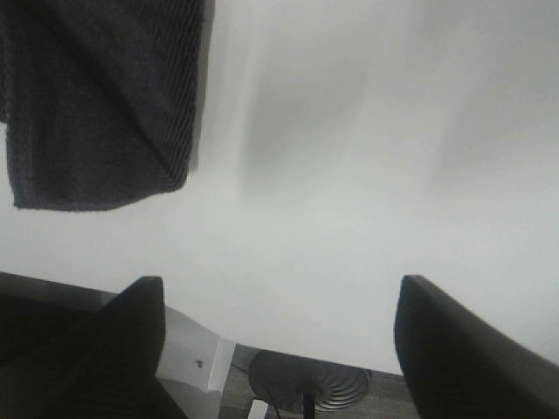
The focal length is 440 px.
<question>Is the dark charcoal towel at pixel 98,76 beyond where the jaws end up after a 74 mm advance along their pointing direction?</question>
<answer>No</answer>
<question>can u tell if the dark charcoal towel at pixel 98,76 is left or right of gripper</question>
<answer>Left</answer>
